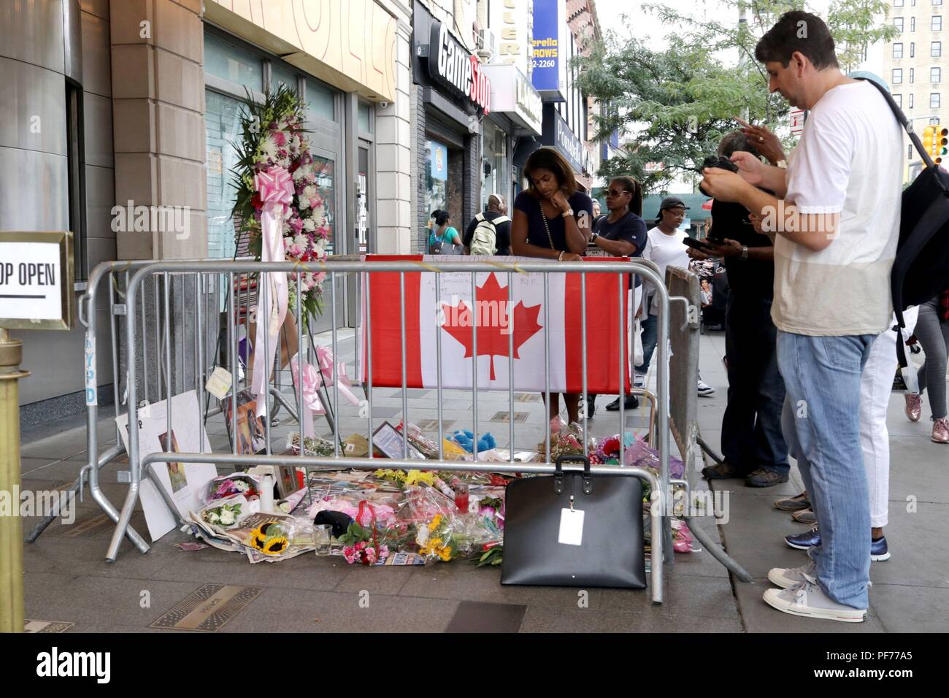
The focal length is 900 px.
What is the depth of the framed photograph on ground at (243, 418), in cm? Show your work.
Edges: (237, 392), (251, 454)
True size: about 36.7 cm
Size in pixels = sqrt((251 - 237)^2 + (454 - 392)^2) = 64 px
Depth = focal length * true size / size in pixels = 900 * 36.7 / 64 = 516.1 cm
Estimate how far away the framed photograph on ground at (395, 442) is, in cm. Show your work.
Edges: (384, 422), (421, 459)
True size: about 30.2 cm
Size in pixels = sqrt((421 - 384)^2 + (459 - 422)^2) = 52 px
Depth = focal length * true size / size in pixels = 900 * 30.2 / 52 = 522.7 cm
